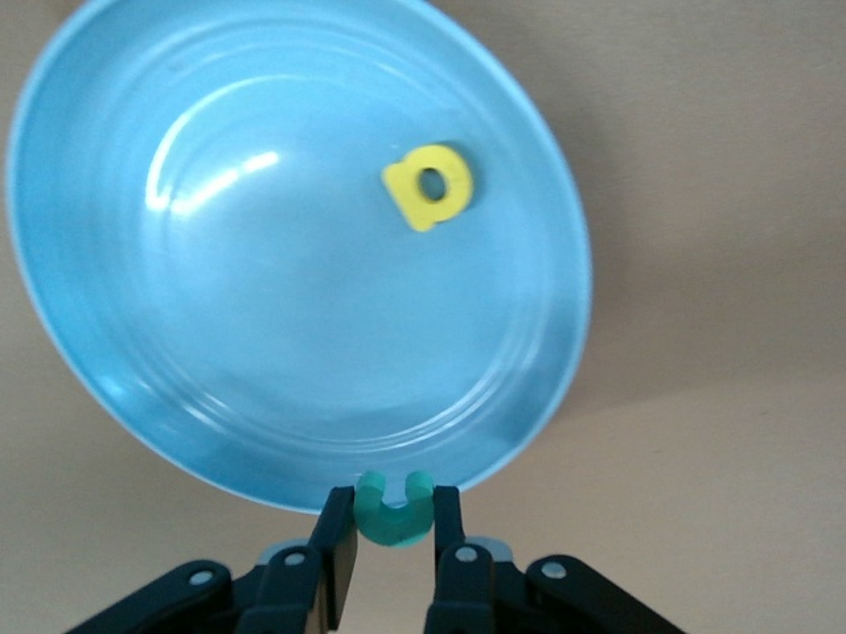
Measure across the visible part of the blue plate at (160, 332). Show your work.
True size ≈ 19.2 cm
Edges: (17, 256), (588, 256)
Size in the image = 588 − 17 = 571 px
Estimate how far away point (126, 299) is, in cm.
19.5
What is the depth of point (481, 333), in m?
0.19
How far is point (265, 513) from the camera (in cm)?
25.6
